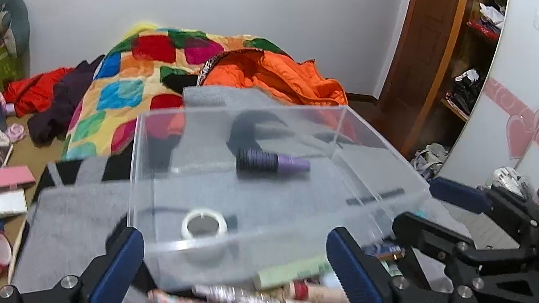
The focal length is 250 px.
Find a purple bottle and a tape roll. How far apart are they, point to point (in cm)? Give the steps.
Purple bottle: at (250, 158), depth ~ 28.0 cm
Tape roll: at (202, 221), depth ~ 20.6 cm
Gap in the image plane ~ 7.0 cm
Depth gap = 28.0 - 20.6 = 7.4 cm
Straight-line distance = sqrt(gap in the image plane**2 + depth gap**2) = sqrt(7.0**2 + 7.4**2) = 10.2 cm
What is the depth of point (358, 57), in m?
1.981
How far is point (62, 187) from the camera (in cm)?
22.9
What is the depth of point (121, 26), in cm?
138.0
